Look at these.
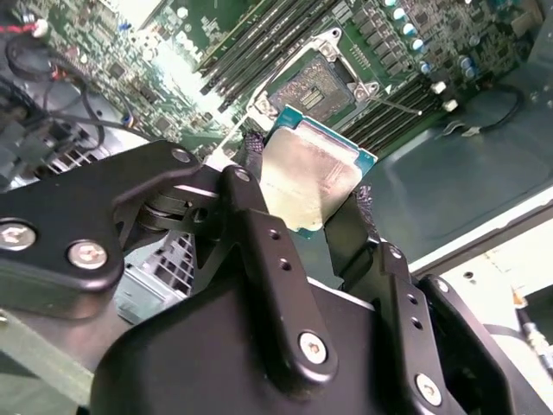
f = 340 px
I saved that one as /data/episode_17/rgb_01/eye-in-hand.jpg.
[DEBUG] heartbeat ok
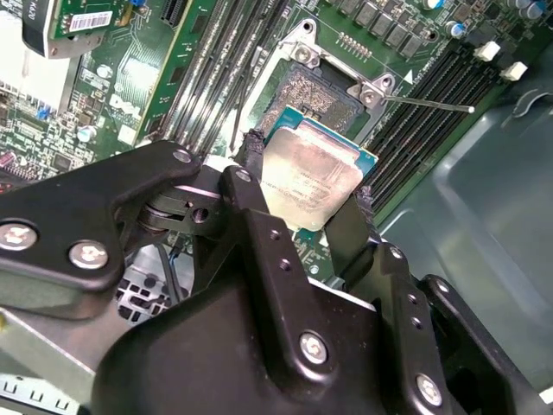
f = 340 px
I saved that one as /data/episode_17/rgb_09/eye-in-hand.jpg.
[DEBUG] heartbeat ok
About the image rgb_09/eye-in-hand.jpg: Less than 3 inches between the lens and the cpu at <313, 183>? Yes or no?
no
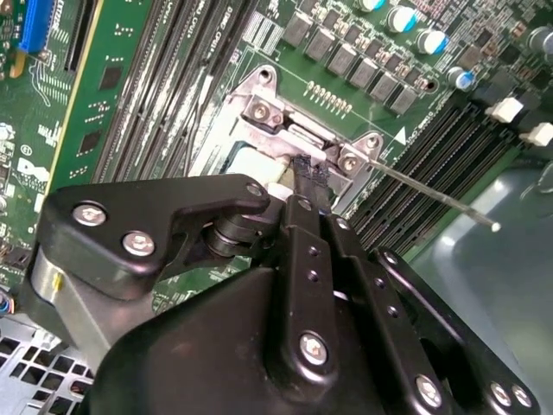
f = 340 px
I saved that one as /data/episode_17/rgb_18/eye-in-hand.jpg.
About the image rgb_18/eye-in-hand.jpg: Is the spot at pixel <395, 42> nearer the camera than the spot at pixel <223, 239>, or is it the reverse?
the spot at pixel <223, 239>
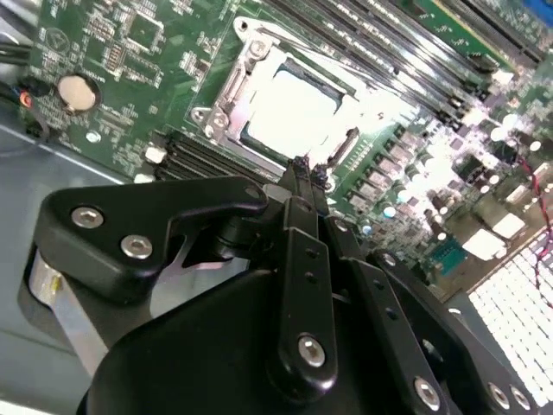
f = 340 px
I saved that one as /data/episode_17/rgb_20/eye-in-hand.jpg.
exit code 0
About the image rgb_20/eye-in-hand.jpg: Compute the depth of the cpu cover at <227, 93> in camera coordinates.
7.7 inches
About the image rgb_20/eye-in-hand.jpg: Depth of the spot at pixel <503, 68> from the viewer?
6.8 inches
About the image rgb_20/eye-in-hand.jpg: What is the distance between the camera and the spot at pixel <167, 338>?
2.4 inches
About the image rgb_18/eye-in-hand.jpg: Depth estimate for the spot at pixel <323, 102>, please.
5.8 inches
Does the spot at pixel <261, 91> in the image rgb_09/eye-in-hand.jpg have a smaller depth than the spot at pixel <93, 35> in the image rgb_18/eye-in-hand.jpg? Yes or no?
no
